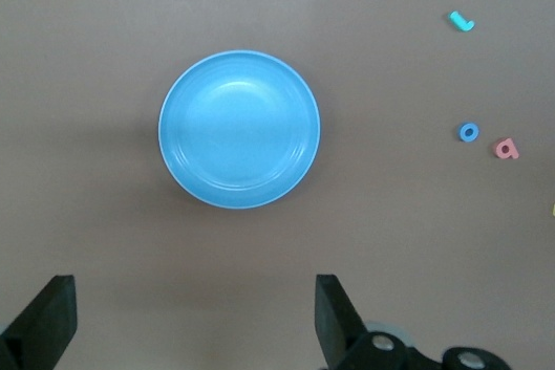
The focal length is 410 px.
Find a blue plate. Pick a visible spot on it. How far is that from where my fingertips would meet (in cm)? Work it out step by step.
Where the fingertips would meet: at (197, 283), depth ≈ 16.4 cm
Blue plate: at (238, 121), depth ≈ 51.4 cm
Ahead = object depth - fingertip depth = 51.4 - 16.4 = 35.0 cm
Right of the fingertips ≈ 3.1 cm
Down from the fingertips ≈ -7.4 cm
Straight-line distance = √(ahead² + right² + down²) = √(35.0² + 3.1² + (-7.4)²) = 35.9 cm
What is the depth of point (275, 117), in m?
0.514
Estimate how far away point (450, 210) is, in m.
0.556
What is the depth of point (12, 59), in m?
0.492
